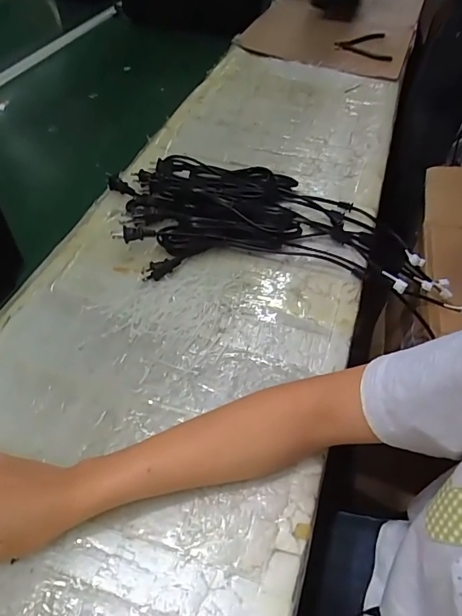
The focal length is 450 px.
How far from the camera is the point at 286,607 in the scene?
1.217 feet

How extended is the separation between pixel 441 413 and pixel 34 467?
348 millimetres

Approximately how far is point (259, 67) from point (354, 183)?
0.47m

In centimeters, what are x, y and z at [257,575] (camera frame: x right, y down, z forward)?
(2.2, 22.8, 38.4)

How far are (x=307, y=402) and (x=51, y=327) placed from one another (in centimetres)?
32.3

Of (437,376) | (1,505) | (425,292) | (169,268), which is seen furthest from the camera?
(425,292)

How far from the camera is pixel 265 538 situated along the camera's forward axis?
40.1 centimetres

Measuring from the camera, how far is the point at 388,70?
1069mm

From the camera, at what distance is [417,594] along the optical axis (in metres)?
0.35

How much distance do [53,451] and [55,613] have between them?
13.7 cm

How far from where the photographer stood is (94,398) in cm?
48.3

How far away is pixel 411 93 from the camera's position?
1.09 meters

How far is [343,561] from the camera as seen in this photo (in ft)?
1.82

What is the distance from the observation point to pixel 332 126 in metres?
0.88

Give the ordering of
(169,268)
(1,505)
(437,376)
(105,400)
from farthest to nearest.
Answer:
(169,268), (105,400), (1,505), (437,376)

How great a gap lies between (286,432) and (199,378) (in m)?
0.14

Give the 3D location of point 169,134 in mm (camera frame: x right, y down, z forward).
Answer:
(-113, -317, 822)

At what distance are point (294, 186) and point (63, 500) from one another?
0.56m

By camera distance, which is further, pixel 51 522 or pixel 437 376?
pixel 51 522

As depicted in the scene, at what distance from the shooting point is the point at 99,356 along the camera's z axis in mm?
519

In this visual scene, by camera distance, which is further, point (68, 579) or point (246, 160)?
point (246, 160)

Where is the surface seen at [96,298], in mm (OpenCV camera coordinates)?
(-172, -12, 574)
